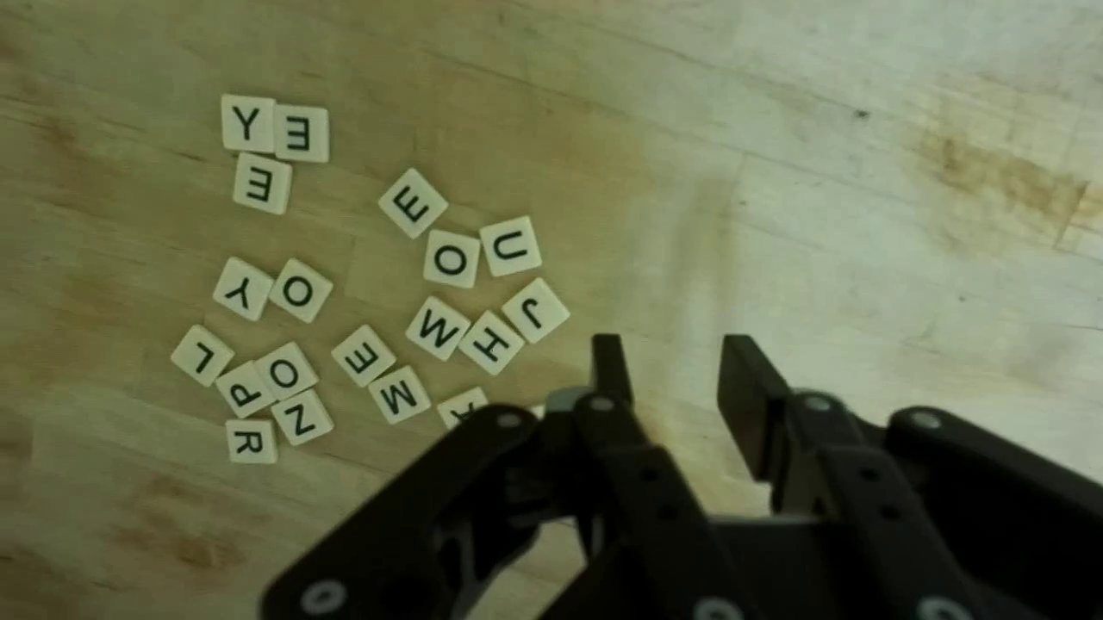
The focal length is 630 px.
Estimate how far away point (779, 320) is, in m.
0.229
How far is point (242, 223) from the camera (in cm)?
23.7
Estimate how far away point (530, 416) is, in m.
0.121
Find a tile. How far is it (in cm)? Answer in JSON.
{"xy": [204, 354], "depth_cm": 24.7}
